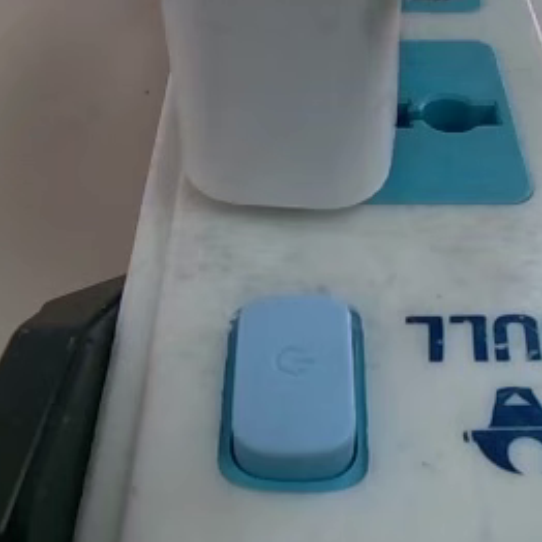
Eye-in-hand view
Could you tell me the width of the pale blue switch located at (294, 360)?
approximately 12 mm
